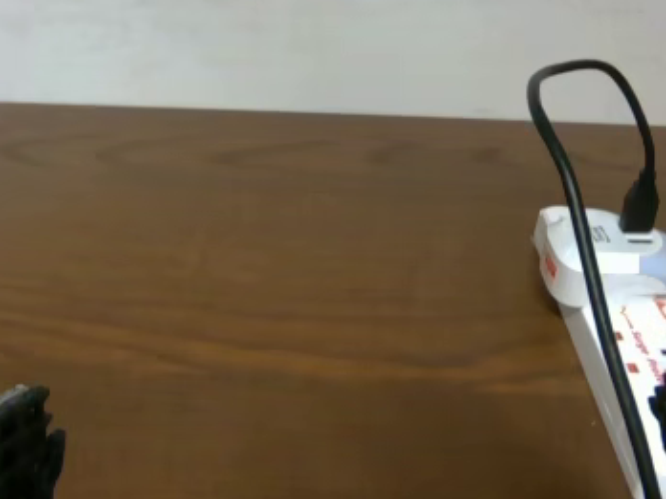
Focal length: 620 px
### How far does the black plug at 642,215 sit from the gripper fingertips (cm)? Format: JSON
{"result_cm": 29}

